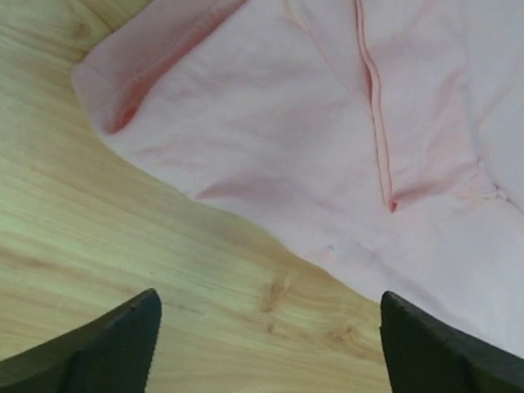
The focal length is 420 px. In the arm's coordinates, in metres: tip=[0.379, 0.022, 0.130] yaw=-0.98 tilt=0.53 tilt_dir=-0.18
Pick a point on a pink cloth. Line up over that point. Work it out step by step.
Pink cloth: at (410, 133)
Where the gripper would land: (193, 192)
Offset right in the image: about 0.152 m
Offset up in the image: about 0.023 m
Image right, in the arm's axes = (cos(yaw), sin(yaw)) = (cos(-0.98), sin(-0.98)) = (0.557, -0.830)
Image up, in the arm's axes = (-sin(yaw), cos(yaw)) = (0.830, 0.557)
Move = offset right * image right + offset up * image up = 0.152 * (0.557, -0.830) + 0.023 * (0.830, 0.557) = (0.104, -0.113) m
New position = tip + move = (0.379, 0.022) + (0.104, -0.113) = (0.483, -0.091) m
Length of the move = sqrt(0.104^2 + (-0.113)^2) = 0.154 m
Lined up before moving (within 0.02 m)? 0.154 >= 0.02, so no
